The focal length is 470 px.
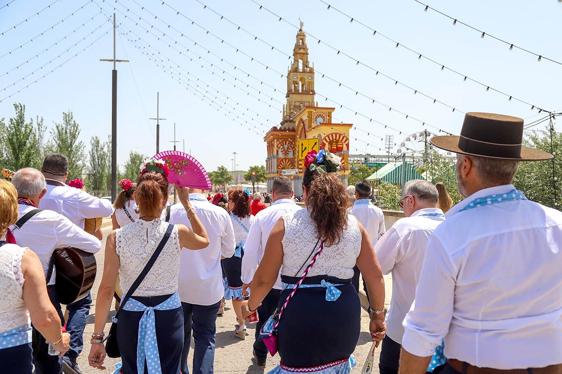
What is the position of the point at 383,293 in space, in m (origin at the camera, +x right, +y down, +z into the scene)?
(0.71, 0.73, 3.25)

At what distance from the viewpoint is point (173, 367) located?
11.0 feet

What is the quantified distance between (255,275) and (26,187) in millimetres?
2004

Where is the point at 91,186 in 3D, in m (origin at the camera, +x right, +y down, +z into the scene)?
(-17.53, -0.06, 43.53)

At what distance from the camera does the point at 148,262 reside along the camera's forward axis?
126 inches

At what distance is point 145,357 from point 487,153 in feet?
8.16

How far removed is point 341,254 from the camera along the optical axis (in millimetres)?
3090

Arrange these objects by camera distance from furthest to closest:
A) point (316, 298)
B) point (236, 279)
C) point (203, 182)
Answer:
point (236, 279) → point (203, 182) → point (316, 298)

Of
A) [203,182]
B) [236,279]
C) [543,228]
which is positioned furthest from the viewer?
[236,279]

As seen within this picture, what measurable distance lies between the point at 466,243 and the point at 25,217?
3204 mm

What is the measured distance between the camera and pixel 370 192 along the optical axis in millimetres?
6680

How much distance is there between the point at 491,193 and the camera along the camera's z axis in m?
2.07

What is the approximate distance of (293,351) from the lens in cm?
298

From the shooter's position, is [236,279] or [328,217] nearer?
[328,217]

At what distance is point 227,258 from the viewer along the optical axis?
696cm

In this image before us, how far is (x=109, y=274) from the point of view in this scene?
317 centimetres

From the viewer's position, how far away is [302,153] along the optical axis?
1581 cm

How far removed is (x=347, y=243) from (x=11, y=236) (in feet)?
6.86

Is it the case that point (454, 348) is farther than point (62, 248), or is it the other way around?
point (62, 248)

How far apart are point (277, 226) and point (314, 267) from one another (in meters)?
0.36

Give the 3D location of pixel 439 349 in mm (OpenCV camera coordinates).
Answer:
(733, 748, 2168)

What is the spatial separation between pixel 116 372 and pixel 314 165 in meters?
2.08

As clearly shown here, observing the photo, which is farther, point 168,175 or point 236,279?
point 236,279
